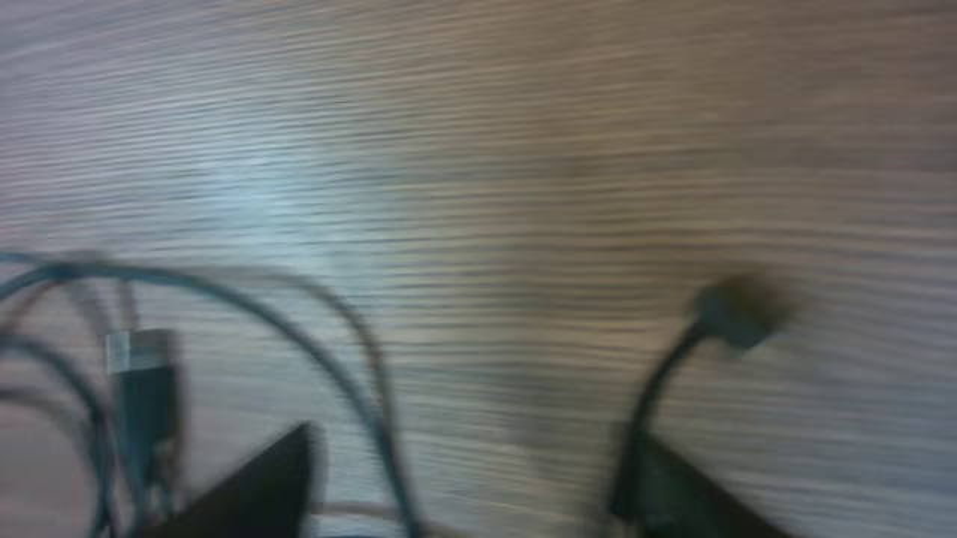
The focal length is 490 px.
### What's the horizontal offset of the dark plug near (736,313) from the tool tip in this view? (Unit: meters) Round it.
0.06m right

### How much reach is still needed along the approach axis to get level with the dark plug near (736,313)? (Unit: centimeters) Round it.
approx. 3cm

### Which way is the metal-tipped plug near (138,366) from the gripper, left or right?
left

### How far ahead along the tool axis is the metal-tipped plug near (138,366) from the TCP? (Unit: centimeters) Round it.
approx. 7cm

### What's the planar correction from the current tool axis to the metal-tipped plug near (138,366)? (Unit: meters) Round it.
0.12m left / 0.03m down

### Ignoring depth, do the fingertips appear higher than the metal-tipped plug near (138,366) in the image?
no

